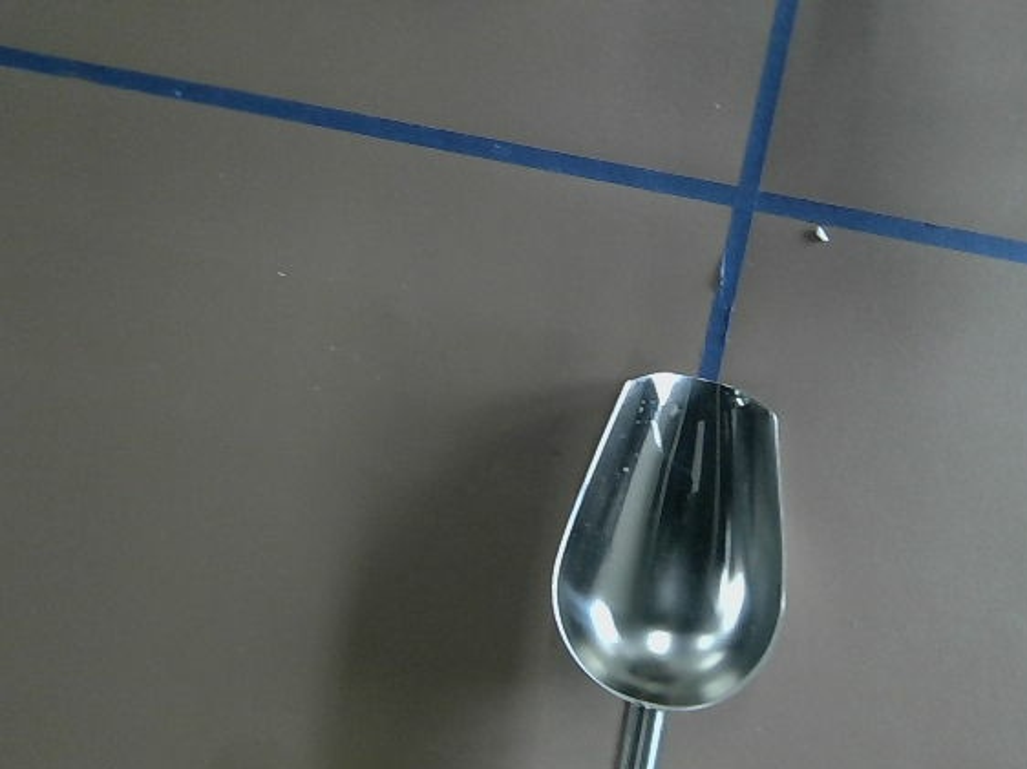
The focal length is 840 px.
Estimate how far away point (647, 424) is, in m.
0.384
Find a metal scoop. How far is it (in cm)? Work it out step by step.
Pixel: (667, 579)
Edges: (560, 627), (779, 620)
Apparent span = √((779 - 560)² + (627 - 620)²) = 219 px
Physical span ≈ 9.4 cm
Distance = focal length · physical span / apparent span = 840 · 9.4 / 219 = 36.1 cm
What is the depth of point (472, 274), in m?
0.416
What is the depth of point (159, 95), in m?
0.430
